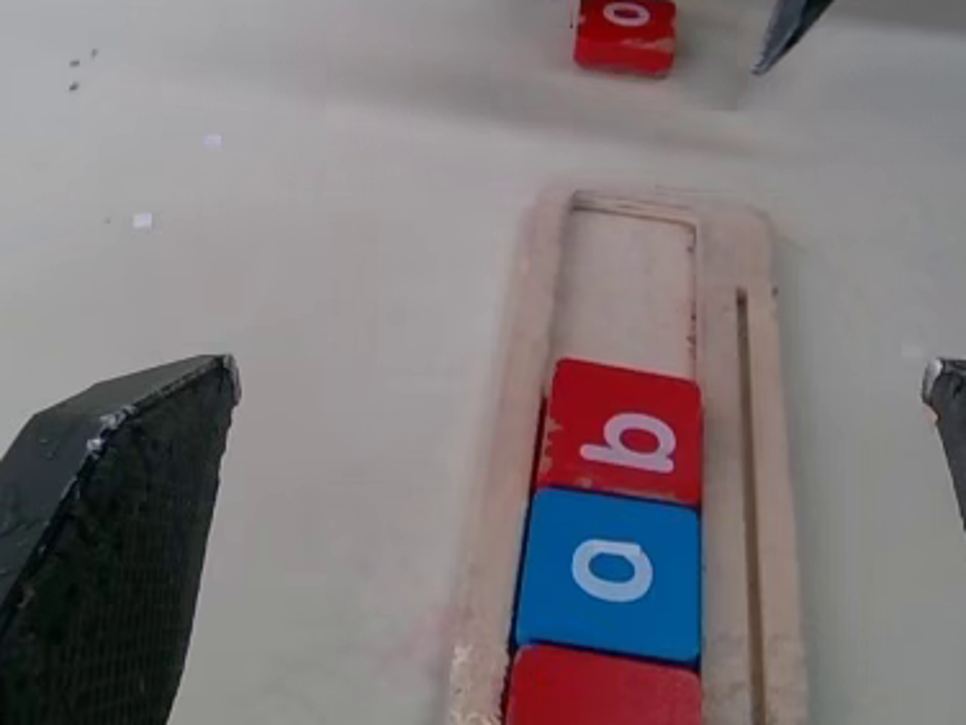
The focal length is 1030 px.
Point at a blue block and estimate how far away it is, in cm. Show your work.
Location: (612, 561)
Edge pixels: (524, 565), (700, 585)
Apparent span = √((700 - 524)² + (585 - 565)²) = 177 px
Actual span ≈ 3.1 cm
Depth = focal length · actual span / apparent span = 1030 · 3.1 / 177 = 18.0 cm
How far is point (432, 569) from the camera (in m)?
0.18
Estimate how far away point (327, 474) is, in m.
0.20
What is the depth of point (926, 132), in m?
0.30
